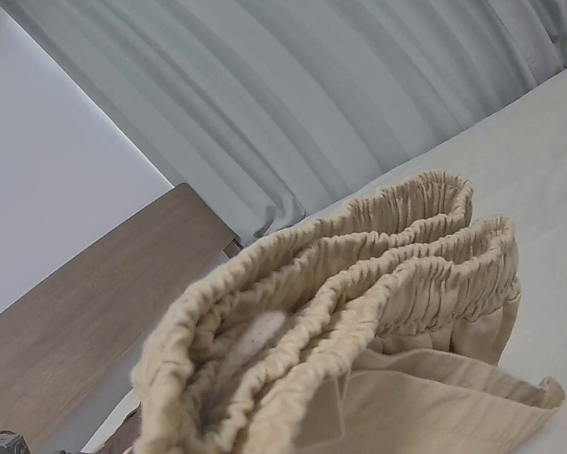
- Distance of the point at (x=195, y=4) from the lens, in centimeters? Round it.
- Roughly 95 centimeters from the viewpoint.
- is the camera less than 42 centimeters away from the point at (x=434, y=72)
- No.
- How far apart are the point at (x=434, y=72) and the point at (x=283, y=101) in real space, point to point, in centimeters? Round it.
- It's about 52 centimeters.
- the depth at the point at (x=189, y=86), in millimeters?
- Its depth is about 1172 millimeters.
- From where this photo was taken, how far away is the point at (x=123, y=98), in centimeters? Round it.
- The camera is 124 centimeters from the point at (x=123, y=98).
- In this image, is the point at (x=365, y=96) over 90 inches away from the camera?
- No.
